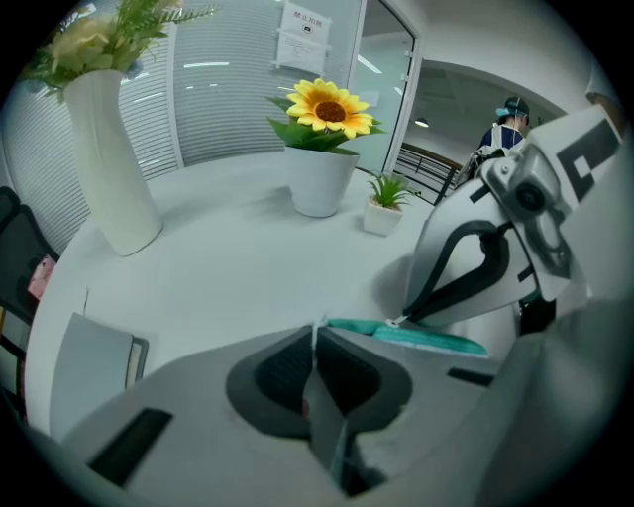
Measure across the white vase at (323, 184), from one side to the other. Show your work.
True size ~ 8.2 cm
Edge pixels: (288, 180), (346, 187)
Apparent size = sqrt((346 - 288)**2 + (187 - 180)**2) = 58 px
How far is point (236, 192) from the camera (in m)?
0.28
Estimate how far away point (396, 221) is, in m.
0.19
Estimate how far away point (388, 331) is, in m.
0.11
